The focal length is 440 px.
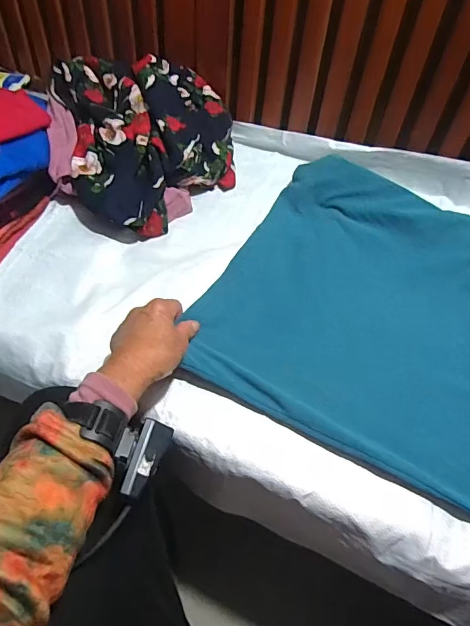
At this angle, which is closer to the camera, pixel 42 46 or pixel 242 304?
pixel 242 304

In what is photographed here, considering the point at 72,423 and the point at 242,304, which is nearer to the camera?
the point at 72,423

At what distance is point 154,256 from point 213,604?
617 mm

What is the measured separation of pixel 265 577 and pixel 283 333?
53.1 cm

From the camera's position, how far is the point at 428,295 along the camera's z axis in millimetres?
571

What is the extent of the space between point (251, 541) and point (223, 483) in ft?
1.156

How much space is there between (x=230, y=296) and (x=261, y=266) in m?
0.068

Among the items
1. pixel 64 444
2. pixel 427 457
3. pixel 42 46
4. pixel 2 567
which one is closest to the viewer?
pixel 2 567

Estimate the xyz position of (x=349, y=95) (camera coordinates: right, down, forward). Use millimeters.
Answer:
(161, -307, 621)

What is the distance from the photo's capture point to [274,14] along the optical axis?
0.589 meters

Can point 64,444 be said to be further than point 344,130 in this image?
No

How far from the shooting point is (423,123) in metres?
0.610

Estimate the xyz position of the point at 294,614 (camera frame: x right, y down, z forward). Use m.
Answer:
(0.106, 0.535, 0.778)

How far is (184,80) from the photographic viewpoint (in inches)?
25.84

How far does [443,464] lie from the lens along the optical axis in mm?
447

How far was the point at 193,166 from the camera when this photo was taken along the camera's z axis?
2.069ft

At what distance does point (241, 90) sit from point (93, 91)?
22.1 centimetres

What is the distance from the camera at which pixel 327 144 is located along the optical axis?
67.1 cm

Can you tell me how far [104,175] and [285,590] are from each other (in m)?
0.765

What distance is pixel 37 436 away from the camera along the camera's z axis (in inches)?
13.39

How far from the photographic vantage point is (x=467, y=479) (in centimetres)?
44.1

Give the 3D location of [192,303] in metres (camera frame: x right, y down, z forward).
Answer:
(-0.052, -0.012, 0.535)

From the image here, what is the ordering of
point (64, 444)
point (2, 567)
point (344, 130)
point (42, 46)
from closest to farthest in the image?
point (2, 567) → point (64, 444) → point (344, 130) → point (42, 46)
